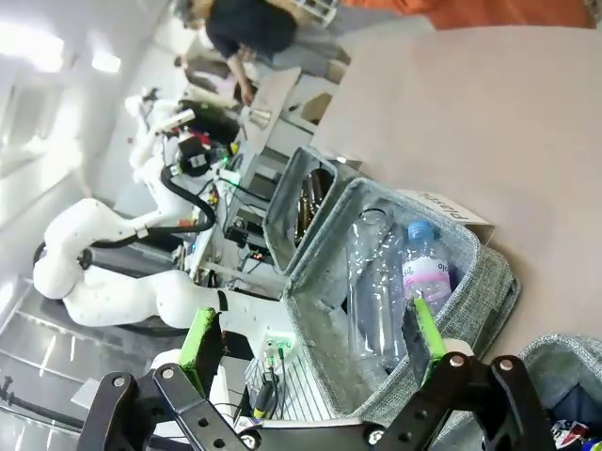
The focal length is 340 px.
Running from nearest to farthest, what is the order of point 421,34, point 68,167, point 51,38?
point 421,34
point 51,38
point 68,167

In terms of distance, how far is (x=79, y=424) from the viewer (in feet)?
1.504

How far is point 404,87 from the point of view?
1.996 feet

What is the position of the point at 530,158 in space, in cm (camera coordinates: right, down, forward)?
(26.4, -8.6, 32.8)

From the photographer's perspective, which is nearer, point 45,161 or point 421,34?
point 421,34

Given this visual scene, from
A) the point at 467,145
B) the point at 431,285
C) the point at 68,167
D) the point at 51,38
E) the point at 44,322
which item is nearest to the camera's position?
the point at 431,285

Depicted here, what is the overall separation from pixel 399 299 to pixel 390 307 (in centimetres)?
1.8

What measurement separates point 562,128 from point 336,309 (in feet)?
1.376

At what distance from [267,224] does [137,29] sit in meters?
4.093

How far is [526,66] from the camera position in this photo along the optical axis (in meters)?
0.352

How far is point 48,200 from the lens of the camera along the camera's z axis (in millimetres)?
3093

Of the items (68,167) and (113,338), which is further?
(68,167)

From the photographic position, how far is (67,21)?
197.1 centimetres

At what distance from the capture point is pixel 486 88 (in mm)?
414

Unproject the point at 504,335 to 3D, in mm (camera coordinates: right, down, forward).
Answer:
(208, 105, 299)

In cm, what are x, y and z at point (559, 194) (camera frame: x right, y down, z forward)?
(26.8, -4.1, 28.5)

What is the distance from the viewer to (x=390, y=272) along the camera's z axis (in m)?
0.465

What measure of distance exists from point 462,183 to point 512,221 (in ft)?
0.336

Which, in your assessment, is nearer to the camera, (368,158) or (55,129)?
(368,158)

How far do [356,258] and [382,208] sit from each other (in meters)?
0.090

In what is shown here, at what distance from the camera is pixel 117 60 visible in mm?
3336

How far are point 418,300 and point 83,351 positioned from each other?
337.1 cm

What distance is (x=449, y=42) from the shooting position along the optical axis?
0.515 m
